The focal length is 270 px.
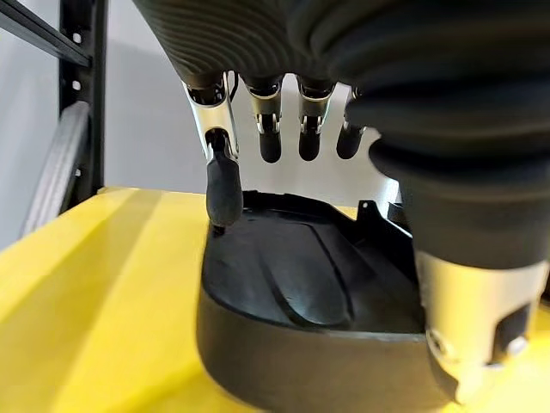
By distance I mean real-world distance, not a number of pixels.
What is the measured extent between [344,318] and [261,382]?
0.071 metres

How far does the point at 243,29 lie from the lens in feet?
0.220

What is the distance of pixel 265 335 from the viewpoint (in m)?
0.113

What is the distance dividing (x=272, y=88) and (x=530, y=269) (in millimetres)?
141

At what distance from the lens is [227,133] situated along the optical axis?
128mm

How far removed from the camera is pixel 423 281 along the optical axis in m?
0.073

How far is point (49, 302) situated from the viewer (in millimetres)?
153

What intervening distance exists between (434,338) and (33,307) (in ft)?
0.630

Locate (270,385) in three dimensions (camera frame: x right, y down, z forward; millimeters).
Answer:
(-5, 73, 120)

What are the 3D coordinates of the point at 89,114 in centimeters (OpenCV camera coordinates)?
(-32.2, -18.2, 45.5)

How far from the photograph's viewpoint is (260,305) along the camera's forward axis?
16.4 cm

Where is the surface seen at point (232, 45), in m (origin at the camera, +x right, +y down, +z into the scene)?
(-0.013, -0.048, 0.073)

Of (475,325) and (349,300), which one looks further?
(349,300)

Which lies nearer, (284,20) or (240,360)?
(284,20)

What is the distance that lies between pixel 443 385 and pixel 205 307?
0.328 ft

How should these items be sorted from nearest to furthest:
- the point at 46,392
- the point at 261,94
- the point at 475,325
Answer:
the point at 475,325 < the point at 46,392 < the point at 261,94

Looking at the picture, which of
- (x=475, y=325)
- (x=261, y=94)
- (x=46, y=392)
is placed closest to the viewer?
(x=475, y=325)

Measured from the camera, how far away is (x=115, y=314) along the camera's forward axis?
0.160m

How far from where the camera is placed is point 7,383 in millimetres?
105

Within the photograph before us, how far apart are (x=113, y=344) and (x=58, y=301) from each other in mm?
47

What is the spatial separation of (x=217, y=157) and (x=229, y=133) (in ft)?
0.046

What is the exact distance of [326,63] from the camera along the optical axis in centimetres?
6.4

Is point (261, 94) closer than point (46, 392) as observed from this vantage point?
No
